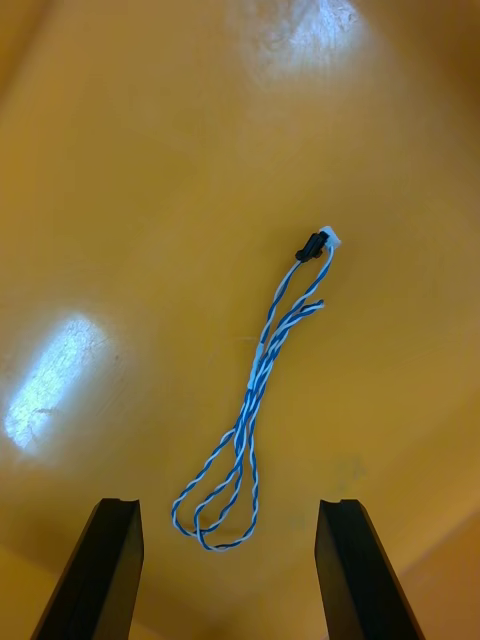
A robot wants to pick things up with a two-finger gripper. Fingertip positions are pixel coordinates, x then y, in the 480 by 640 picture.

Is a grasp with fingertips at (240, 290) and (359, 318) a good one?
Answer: Yes

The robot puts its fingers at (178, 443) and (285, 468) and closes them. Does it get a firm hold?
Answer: No

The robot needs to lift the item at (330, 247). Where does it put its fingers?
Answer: [[247, 315], [322, 340]]

